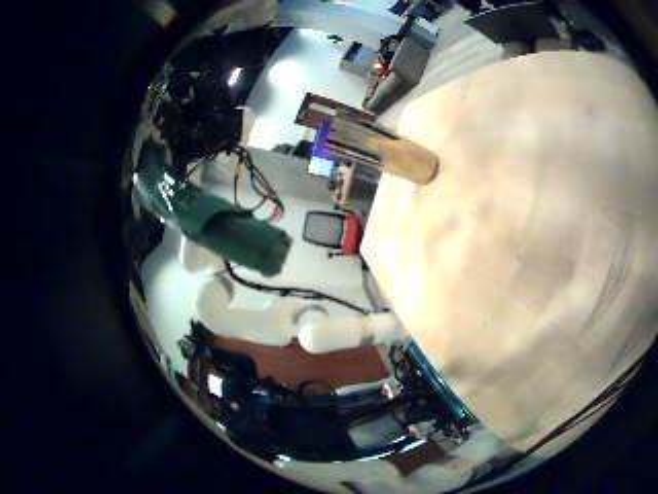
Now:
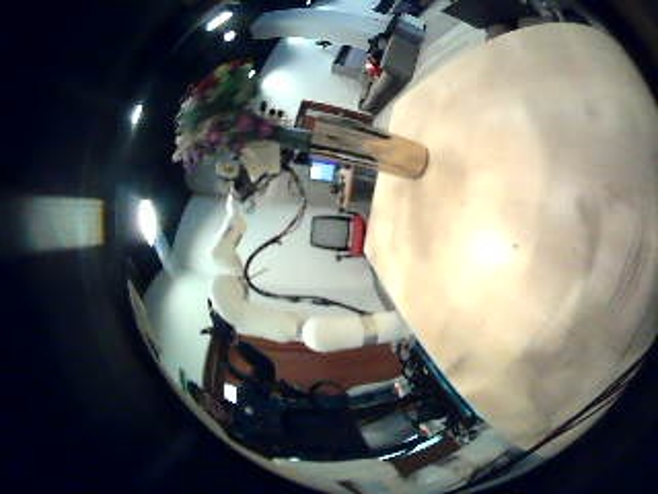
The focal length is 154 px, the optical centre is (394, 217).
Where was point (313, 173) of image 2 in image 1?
[311, 168]
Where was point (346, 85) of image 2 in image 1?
[353, 82]
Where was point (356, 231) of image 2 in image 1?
[350, 230]
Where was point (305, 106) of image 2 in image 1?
[309, 99]
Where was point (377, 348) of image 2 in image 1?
[364, 349]
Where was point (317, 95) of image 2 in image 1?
[322, 90]
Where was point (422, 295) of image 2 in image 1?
[421, 298]
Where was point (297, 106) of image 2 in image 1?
[301, 98]
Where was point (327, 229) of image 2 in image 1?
[321, 225]
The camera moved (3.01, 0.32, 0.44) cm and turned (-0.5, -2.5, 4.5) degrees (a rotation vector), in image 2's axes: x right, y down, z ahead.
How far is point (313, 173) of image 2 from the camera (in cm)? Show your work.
In image 1: (311, 168)
Lens distortion: too large to triangulate
Depth by eye ≈ 186.4 cm
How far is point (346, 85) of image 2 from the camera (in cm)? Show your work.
In image 1: (353, 82)
Lens distortion: too large to triangulate
Depth by eye ≈ 274.8 cm
